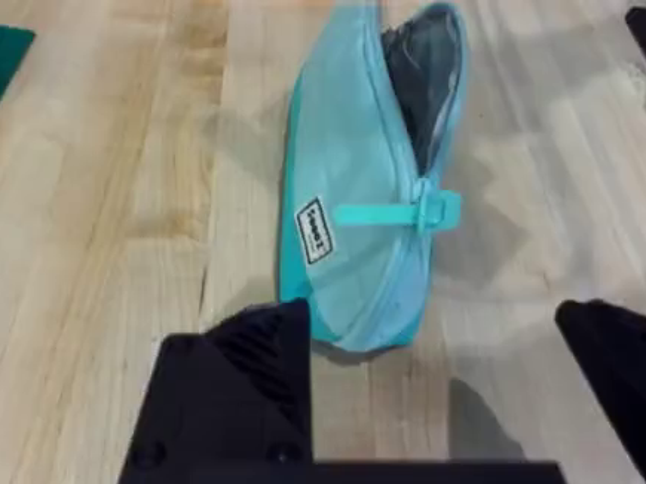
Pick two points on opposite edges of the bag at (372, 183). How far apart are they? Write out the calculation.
Real size ≈ 16.4 cm
Edge pixels: (363, 351), (381, 34)
Size in the image = √((381 − 363)² + (351 − 34)²) = 318 px
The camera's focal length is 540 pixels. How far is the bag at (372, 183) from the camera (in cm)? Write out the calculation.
Distance from the camera = focal length × real size / size in the image = 540 × 16.4 / 318 = 27.8 cm
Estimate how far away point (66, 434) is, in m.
0.248
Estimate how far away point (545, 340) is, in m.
0.315
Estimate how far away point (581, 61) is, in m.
0.478
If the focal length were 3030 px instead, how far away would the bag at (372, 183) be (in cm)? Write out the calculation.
Distance from the camera = focal length × real size / size in the image = 3030 × 16.4 / 318 = 156.3 cm
